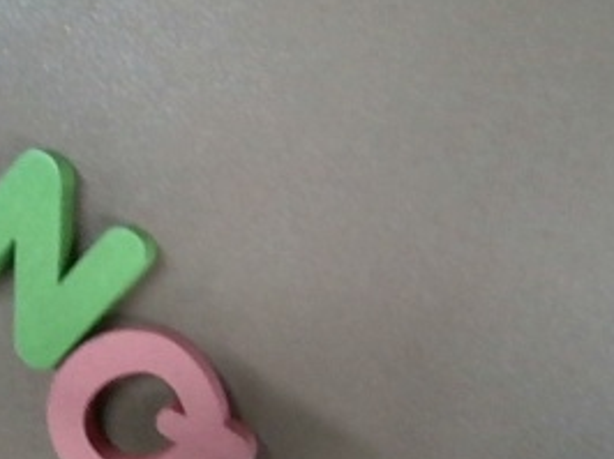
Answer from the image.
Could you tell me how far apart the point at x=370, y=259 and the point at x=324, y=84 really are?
0.033 meters
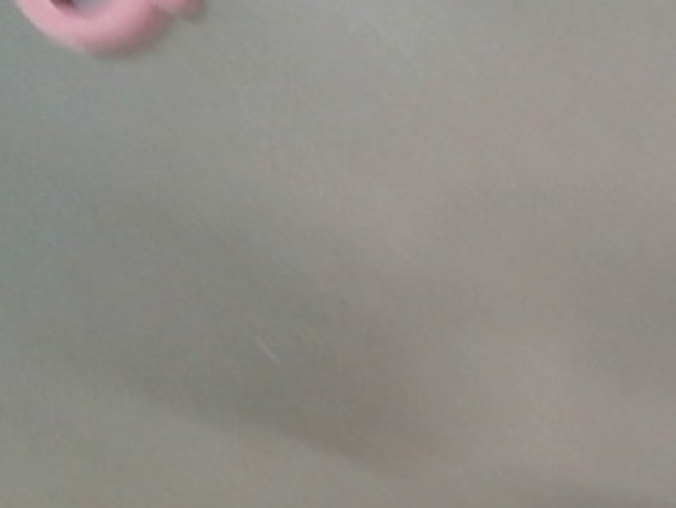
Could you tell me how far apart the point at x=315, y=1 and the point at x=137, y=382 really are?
0.101 meters
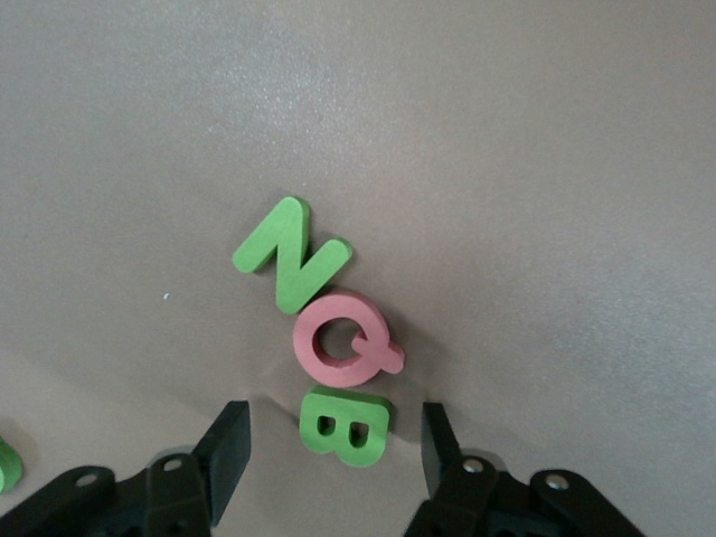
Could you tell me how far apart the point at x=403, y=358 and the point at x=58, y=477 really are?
0.101 meters
